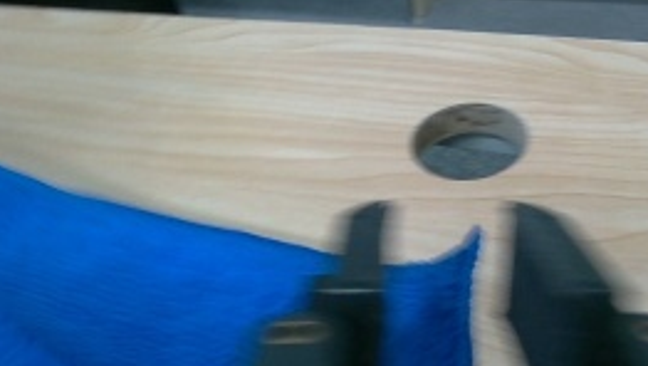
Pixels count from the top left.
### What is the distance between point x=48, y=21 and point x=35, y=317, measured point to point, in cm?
30.1 cm

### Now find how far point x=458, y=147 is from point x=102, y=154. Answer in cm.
17.7 cm

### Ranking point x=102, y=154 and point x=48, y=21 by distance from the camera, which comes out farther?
Point x=48, y=21

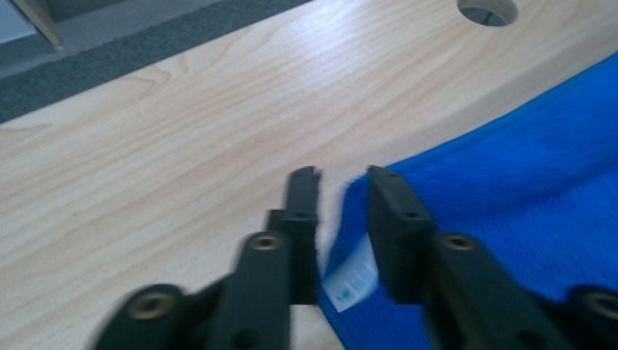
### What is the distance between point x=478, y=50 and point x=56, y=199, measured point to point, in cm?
30.0 cm

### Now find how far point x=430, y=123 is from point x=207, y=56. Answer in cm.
16.6 cm

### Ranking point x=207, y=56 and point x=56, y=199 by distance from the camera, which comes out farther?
Point x=207, y=56

